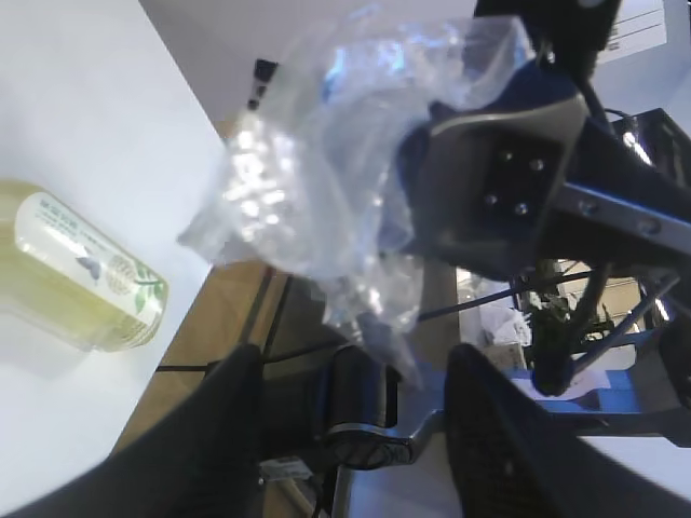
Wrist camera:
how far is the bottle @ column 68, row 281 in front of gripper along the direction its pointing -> The forward offset of the bottle @ column 68, row 281 from the gripper's fingertips along the tool axis is 20.4 centimetres.
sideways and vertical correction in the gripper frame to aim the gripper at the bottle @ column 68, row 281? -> The sideways and vertical offset from the gripper's axis to the bottle @ column 68, row 281 is 17.9 centimetres left and 7.2 centimetres down.
